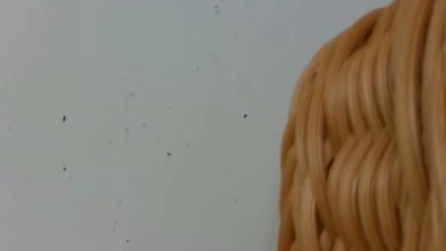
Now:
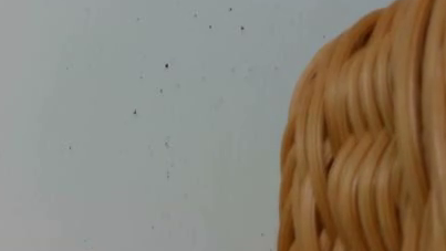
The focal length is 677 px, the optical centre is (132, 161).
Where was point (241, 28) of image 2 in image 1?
out of view
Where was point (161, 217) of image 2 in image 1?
[207, 57]
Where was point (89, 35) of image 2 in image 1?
out of view
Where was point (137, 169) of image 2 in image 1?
[182, 1]
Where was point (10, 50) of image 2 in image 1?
out of view
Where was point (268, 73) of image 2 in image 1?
out of view
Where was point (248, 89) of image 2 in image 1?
out of view
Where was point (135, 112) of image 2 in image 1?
out of view
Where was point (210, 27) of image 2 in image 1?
out of view
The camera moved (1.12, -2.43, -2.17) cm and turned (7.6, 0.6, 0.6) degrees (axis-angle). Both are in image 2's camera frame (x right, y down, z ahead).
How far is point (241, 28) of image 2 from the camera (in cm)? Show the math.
Same point in image 1: out of view, so can't triangulate
Depth by eye ≈ 26.9 cm
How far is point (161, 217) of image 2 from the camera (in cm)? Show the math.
Same point in image 1: (207, 57)
Lens distortion: small
Without the rotation = (207, 57) rotated by (-7.6, -0.6, -0.6) degrees = (198, 147)
Disparity in y = 147 - 217 = -70 px
Pixels from centre = 147 - 161 = -14 px
Depth = (focal length · move down - pixels from centre · move ahead) / disparity = (677 · (-2.43) - (-14) · (-2.17)) / (-70) = (-1645.11 - 30.38) / (-70) = -1675.49 / (-70) = 23.9 cm
